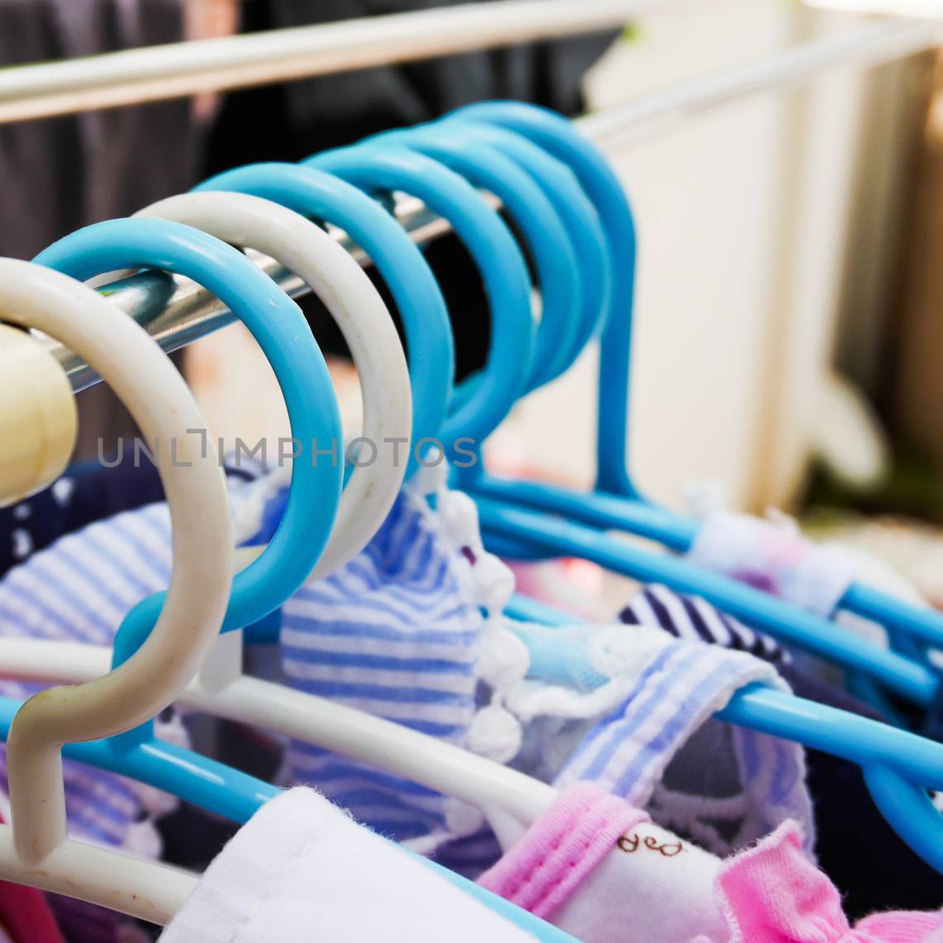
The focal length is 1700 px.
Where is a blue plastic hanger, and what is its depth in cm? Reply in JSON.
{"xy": [292, 380], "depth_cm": 29.6}
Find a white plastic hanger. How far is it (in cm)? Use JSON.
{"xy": [224, 660], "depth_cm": 35.9}
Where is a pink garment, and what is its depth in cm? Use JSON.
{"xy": [561, 850], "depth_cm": 33.0}
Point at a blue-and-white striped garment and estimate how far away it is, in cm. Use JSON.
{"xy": [350, 659], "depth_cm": 38.0}
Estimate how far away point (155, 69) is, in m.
0.405
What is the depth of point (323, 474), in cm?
29.8
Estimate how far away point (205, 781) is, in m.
0.333
